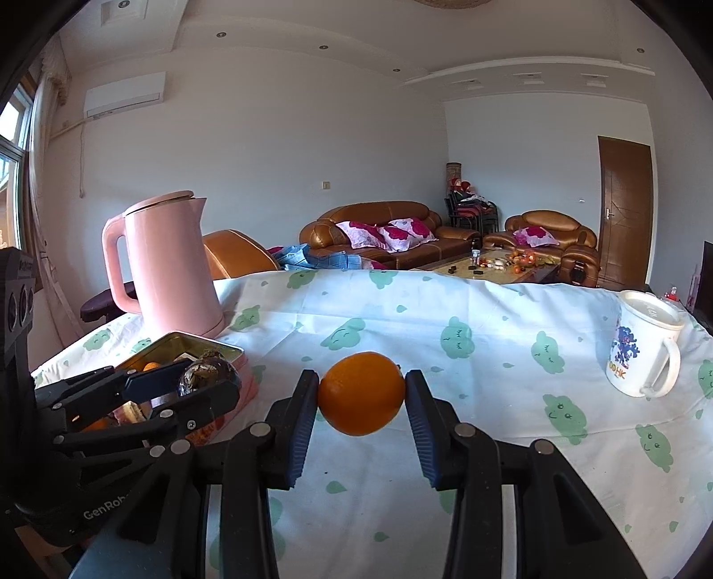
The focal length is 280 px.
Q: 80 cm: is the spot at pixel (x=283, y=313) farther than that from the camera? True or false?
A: false
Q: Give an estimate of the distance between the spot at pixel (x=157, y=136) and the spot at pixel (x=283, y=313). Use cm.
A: 247.1 cm
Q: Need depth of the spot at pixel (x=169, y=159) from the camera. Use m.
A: 1.677 m
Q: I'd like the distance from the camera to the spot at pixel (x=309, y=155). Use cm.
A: 256.8 cm
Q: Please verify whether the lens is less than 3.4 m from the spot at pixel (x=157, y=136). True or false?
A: true
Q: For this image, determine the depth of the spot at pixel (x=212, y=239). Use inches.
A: 51.7 in
